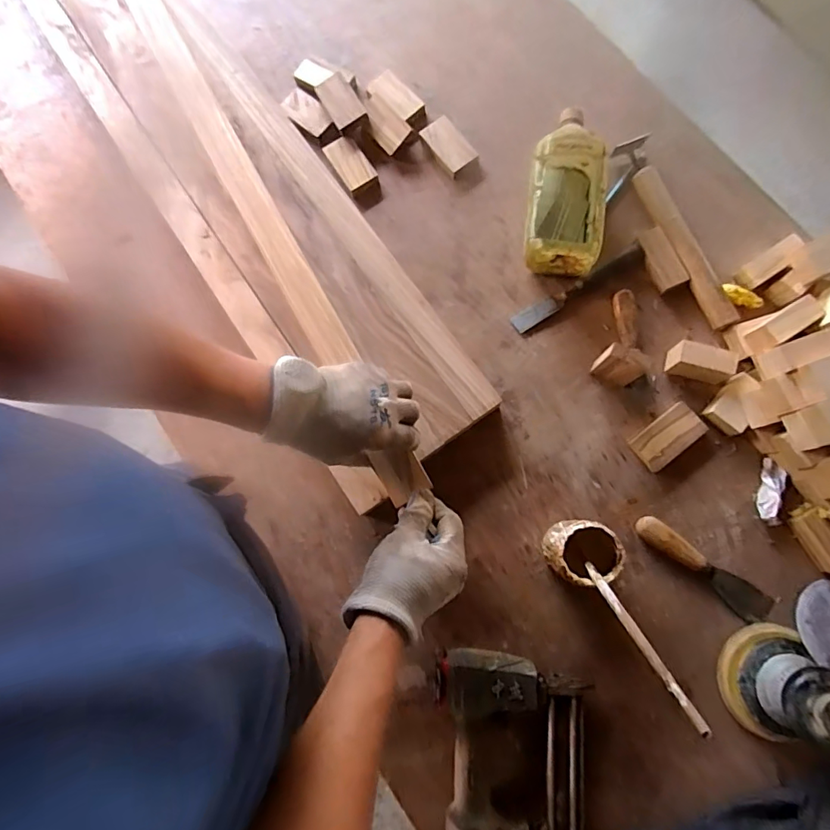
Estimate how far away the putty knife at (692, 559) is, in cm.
54.6
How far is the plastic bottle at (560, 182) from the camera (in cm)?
61.5
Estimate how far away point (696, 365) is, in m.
0.551
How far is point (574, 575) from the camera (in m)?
0.493
